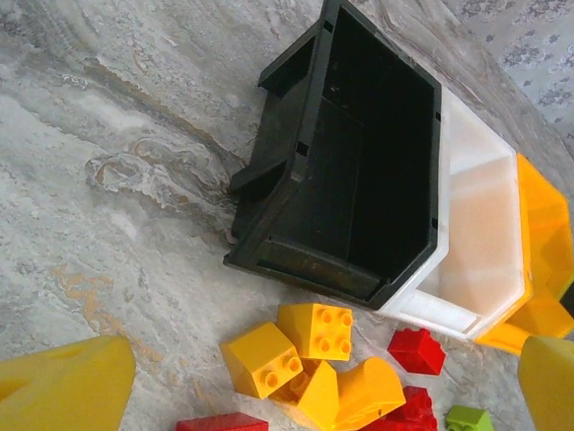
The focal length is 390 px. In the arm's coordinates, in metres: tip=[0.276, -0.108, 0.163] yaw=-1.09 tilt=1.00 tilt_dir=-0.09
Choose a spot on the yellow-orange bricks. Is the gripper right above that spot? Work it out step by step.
Yellow-orange bricks: pixel (316, 331)
Where the gripper would land: (142, 352)
Offset right in the image ≈ 0.085 m
Offset up in the image ≈ 0.012 m
Image right, in the arm's axes = (cos(yaw), sin(yaw)) = (cos(-1.09), sin(-1.09)) = (0.462, -0.887)
Image up, in the arm's axes = (-sin(yaw), cos(yaw)) = (0.887, 0.462)
Move = offset right × image right + offset up × image up = 0.085 × (0.462, -0.887) + 0.012 × (0.887, 0.462) = (0.050, -0.070) m
Target = tip + move = (0.276, -0.108) + (0.050, -0.070) = (0.326, -0.178) m
Distance to move = √(0.050² + (-0.070)²) = 0.086 m
Lined up (within 0.02 m)? 0.086 ≥ 0.02, so no
